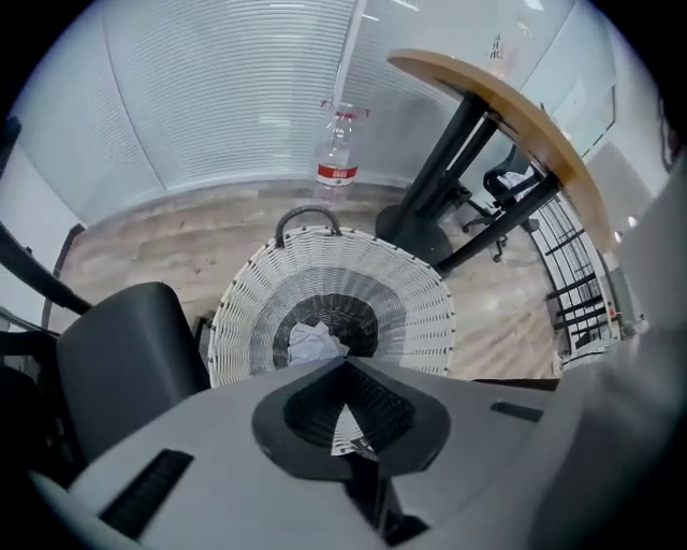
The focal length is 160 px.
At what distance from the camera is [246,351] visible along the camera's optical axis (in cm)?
28.0

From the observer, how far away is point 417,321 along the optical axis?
1.252 ft

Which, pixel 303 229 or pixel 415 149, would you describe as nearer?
pixel 303 229

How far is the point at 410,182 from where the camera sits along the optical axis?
114.6 centimetres

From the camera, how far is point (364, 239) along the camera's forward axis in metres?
0.327

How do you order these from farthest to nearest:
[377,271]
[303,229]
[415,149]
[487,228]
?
1. [415,149]
2. [487,228]
3. [377,271]
4. [303,229]

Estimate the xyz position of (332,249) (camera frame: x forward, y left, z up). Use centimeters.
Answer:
(36.6, 2.7, 6.3)

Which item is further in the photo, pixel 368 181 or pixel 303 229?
pixel 368 181

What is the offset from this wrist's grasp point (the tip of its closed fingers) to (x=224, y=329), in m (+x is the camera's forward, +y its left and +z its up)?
(0.112, 0.201, -0.031)

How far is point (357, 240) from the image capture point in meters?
0.331

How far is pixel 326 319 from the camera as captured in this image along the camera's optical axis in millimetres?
587

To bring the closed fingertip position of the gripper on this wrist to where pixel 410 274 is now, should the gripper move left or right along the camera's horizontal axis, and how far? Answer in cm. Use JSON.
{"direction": "right", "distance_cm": 15.0}

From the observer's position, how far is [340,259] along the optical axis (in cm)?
40.5

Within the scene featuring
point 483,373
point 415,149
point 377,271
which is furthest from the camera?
point 415,149

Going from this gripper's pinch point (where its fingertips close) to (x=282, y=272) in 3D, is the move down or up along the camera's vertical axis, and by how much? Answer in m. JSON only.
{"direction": "up", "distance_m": 0.065}

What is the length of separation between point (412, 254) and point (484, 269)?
0.740 m

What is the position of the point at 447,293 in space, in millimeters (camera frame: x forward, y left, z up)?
(323, -228, -37)

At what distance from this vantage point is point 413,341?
36.5 cm

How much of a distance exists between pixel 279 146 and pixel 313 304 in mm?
910

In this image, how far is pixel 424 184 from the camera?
1.794ft

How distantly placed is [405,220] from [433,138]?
716mm

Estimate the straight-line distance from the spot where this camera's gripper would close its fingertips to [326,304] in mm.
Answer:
476

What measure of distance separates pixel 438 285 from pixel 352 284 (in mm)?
261

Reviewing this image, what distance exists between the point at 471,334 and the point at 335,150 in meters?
1.237

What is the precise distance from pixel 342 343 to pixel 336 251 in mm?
365

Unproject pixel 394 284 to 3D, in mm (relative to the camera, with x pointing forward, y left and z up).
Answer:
(426, -137, -19)
